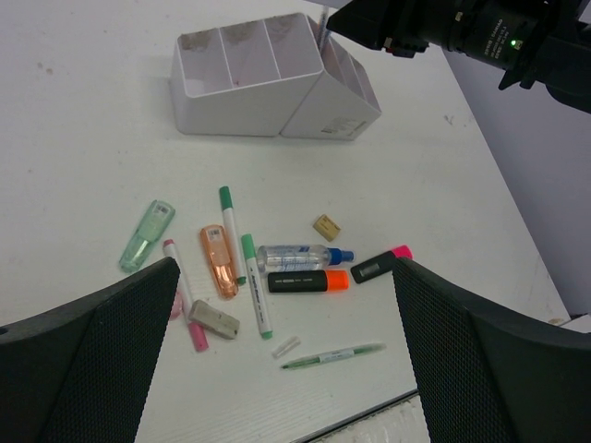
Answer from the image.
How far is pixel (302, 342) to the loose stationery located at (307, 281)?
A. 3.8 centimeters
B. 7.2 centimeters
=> B
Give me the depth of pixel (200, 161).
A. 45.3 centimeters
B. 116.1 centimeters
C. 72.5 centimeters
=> A
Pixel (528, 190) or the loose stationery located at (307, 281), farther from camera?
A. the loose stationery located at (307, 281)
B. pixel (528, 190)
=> B
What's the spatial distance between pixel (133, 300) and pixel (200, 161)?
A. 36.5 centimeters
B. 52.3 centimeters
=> A
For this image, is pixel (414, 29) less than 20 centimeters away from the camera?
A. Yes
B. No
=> B
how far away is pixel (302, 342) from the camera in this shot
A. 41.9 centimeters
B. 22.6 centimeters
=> A
